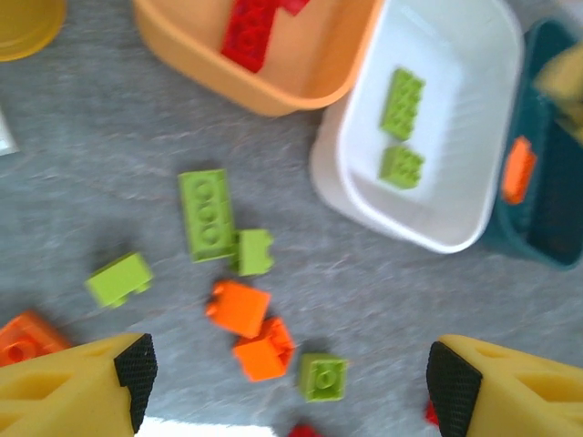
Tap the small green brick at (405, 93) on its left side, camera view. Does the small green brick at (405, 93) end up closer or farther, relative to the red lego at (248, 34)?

Farther

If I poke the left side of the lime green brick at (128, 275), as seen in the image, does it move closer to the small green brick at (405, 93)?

Yes

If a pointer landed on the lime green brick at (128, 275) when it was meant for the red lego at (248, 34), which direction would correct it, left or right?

Right

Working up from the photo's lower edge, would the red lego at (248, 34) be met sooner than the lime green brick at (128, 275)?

No

